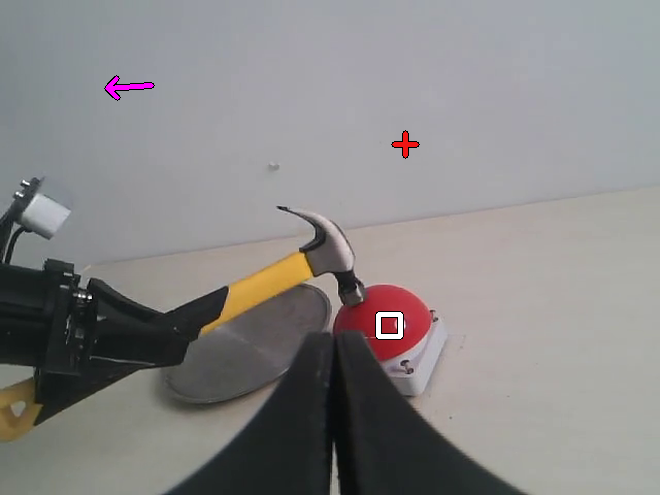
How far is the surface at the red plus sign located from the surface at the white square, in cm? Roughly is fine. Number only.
34
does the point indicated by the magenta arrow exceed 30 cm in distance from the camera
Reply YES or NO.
YES.
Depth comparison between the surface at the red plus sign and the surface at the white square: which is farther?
surface at the red plus sign
